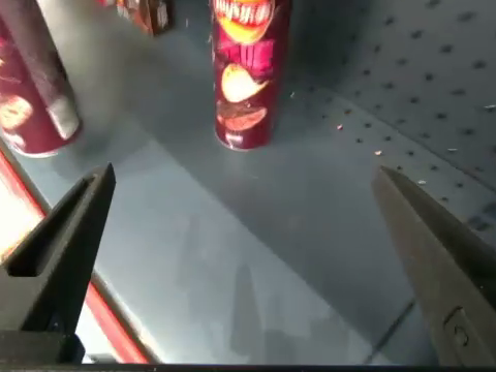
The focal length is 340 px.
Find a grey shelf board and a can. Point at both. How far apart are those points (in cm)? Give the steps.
Grey shelf board: pixel (247, 267), depth ≈ 30.3 cm
Can: pixel (251, 21), depth ≈ 24.1 cm
Difference in the image plane ≈ 19.2 cm
Depth difference = 30.3 − 24.1 = 6.2 cm
Total distance = √(difference in the image plane² + depth difference²) = √(19.2² + 6.2²) = 20.2 cm
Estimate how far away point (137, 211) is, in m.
0.34
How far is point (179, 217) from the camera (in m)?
0.33
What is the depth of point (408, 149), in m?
0.31
